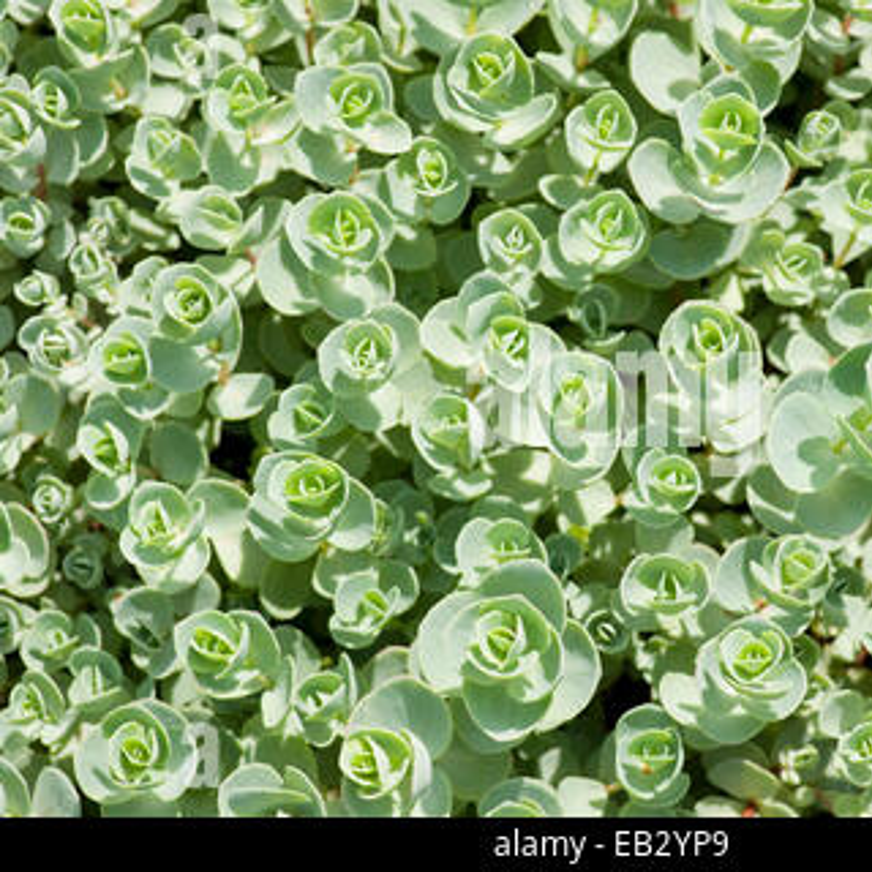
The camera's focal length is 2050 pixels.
- How wide must the gripper open to fit around the leaf rosette at pixel (x=508, y=655)? Measure in centimeters.
= 3.9
- i need the depth for the leaf rosette at pixel (x=508, y=655)
Measure in centimeters.
= 46.3
